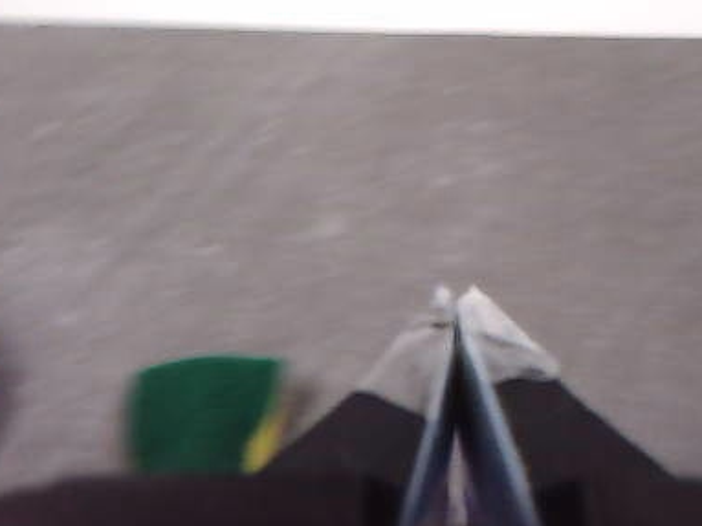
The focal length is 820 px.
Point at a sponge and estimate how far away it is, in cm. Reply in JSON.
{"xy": [200, 415], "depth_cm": 35.0}
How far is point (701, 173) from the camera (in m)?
0.57
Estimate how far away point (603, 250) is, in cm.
50.1
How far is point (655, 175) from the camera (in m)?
0.57
